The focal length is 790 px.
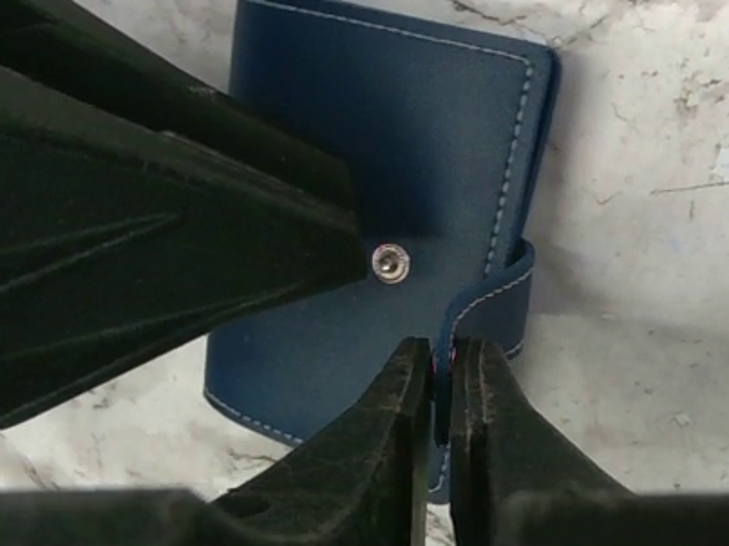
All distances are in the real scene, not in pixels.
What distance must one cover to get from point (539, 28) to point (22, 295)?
0.110m

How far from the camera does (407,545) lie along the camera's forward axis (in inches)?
4.22

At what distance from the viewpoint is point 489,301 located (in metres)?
0.155

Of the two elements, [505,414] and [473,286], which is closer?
[505,414]

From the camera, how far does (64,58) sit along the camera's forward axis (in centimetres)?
14.8

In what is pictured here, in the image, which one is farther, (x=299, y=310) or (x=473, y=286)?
(x=299, y=310)

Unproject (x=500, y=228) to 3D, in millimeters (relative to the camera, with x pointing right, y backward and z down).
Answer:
(29, -162, -9)

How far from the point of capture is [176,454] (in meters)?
0.251

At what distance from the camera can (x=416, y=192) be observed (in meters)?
0.169

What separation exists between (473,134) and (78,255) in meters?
0.077

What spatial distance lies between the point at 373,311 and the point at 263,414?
0.043 m

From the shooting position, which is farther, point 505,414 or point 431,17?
point 431,17

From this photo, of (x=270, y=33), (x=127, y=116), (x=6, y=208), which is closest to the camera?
(x=6, y=208)

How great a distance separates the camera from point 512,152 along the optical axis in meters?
0.158

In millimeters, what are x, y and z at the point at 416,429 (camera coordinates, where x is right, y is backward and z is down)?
(8, -120, 24)

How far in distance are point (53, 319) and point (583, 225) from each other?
10.6cm

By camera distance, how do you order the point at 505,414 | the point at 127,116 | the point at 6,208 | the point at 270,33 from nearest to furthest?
the point at 505,414 → the point at 6,208 → the point at 127,116 → the point at 270,33

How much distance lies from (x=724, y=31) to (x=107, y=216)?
118 millimetres

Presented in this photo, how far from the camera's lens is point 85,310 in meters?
0.146

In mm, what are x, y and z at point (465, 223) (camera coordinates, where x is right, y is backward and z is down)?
(22, -165, -11)

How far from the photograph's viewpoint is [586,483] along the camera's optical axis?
0.078 metres

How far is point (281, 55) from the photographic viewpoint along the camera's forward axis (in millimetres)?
177

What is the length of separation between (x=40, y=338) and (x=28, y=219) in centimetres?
2.5
